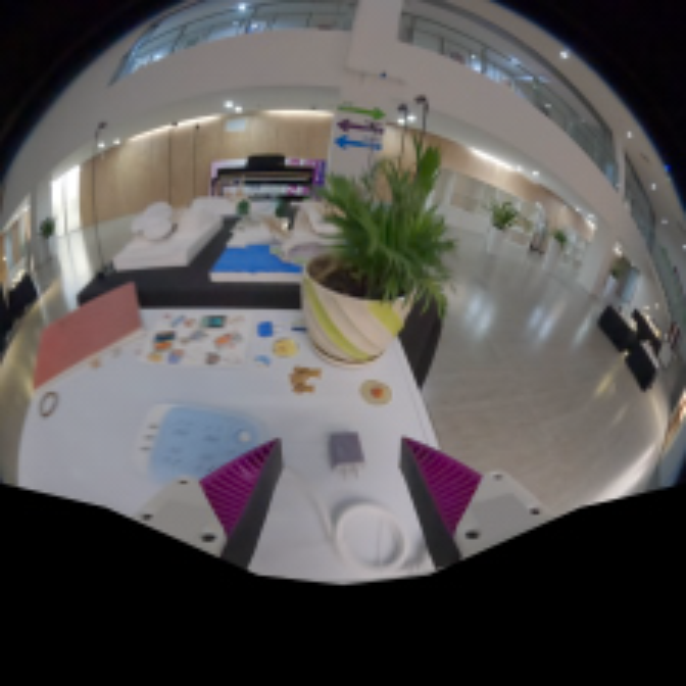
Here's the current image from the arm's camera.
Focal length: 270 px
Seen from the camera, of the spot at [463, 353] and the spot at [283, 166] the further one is the spot at [283, 166].
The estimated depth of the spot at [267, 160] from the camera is ten feet.
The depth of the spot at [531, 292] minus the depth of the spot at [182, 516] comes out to eleven feet.
